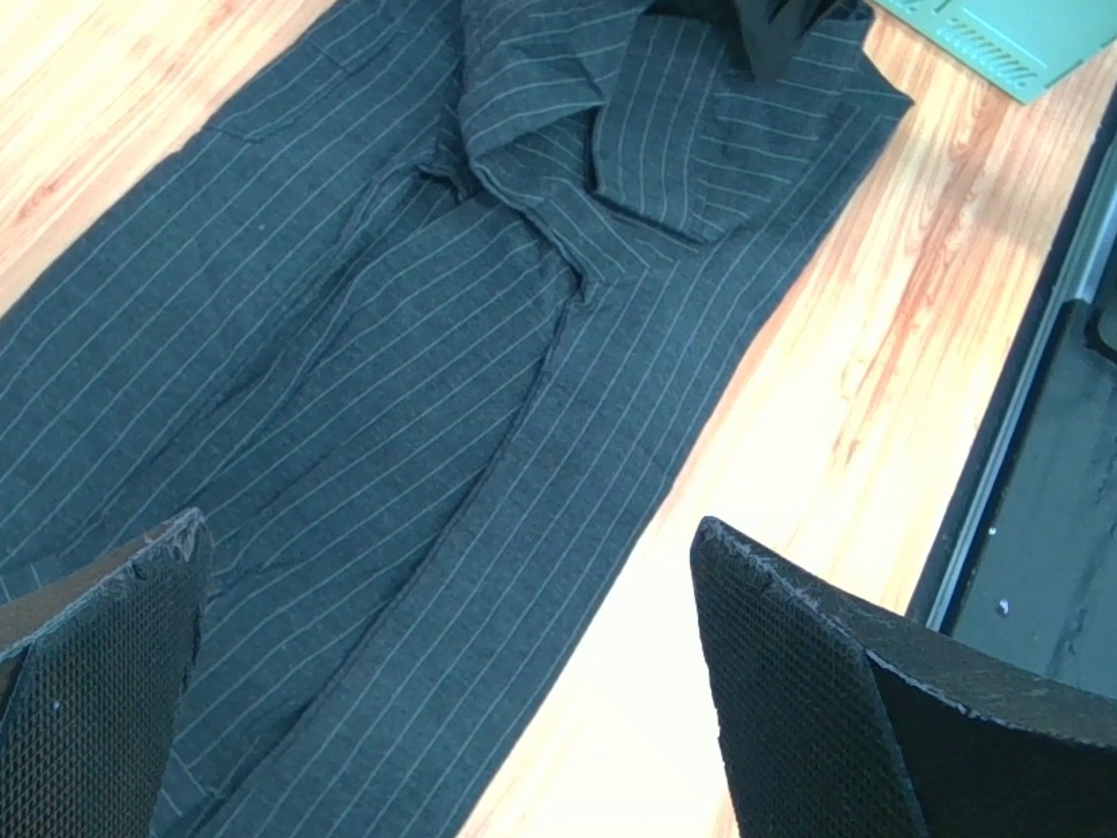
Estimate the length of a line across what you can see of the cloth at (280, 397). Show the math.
True span ≈ 27.3 cm
Edge pixels: (100, 221), (558, 670)
Apparent span = √((558 - 100)² + (670 - 221)²) = 641 px
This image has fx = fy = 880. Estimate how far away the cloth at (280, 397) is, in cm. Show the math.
Distance = focal length · true span / apparent span = 880 · 27.3 / 641 = 37.5 cm
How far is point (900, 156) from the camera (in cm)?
49.6
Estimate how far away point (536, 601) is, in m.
0.376
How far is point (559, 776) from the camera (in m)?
0.369
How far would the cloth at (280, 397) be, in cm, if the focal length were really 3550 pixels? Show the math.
Distance = focal length · true span / apparent span = 3550 · 27.3 / 641 = 151.2 cm
